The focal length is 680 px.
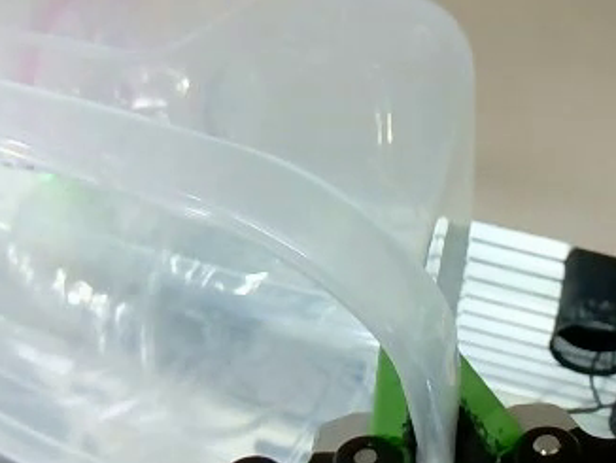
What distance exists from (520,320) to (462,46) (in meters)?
0.445

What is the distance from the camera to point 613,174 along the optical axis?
363mm

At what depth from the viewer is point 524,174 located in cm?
39.0

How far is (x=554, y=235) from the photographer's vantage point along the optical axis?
1.355 feet

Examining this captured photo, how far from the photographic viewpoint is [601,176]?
1.206 ft

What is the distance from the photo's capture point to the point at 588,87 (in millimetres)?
330

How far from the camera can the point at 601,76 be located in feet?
1.059

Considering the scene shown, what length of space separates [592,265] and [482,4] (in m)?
0.346

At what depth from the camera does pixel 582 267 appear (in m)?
0.592

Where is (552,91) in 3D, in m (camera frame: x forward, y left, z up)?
(0.342, -0.128, 0.075)

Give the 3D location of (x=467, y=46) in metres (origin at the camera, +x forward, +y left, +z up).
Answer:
(0.343, -0.082, 0.097)

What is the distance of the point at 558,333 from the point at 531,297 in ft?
0.316

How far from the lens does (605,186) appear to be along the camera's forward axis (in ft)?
1.217

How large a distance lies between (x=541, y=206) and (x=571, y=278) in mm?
229

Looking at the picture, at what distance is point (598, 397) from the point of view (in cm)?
74.0

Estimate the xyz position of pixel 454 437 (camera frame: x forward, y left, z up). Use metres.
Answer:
(0.121, -0.026, -0.038)
